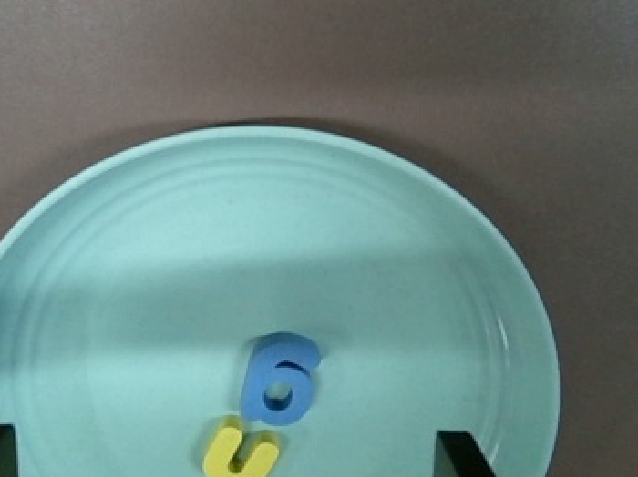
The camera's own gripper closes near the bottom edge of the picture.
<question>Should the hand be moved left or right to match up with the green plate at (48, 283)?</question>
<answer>Confirmed: left.</answer>
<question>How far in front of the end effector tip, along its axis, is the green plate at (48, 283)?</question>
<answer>About 0.074 m, forward only.</answer>
